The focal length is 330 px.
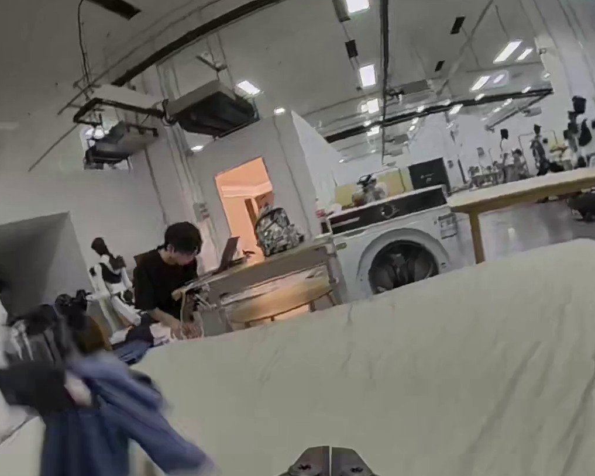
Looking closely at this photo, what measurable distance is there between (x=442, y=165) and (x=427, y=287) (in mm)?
7720

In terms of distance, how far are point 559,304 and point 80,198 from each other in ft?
20.61

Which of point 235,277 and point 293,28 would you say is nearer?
point 235,277

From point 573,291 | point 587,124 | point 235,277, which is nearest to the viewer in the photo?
point 573,291

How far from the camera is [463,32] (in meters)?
7.08

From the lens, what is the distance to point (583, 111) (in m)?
2.93

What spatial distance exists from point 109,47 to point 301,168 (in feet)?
15.05

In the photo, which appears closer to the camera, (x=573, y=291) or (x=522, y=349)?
(x=522, y=349)

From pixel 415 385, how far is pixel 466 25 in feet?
31.80

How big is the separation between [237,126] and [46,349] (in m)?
5.40

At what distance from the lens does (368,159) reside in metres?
8.49

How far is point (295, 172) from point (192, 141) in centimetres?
248.8

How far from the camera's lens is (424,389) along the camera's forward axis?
1.507ft

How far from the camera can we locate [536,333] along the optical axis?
472mm

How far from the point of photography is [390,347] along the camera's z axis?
2.120ft

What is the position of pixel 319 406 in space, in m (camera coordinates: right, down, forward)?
(0.034, 0.287, 0.518)

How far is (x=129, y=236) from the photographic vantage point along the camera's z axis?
5828mm

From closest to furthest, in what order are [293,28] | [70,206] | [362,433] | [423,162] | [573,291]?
[362,433] → [573,291] → [70,206] → [293,28] → [423,162]

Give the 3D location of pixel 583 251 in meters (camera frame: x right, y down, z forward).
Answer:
(0.863, -0.006, 0.766)

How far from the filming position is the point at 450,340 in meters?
0.58

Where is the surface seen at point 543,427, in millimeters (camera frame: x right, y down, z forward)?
(293, 213, 275)

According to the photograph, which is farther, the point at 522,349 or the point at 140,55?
the point at 140,55

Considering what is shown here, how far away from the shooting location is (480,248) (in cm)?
151.3
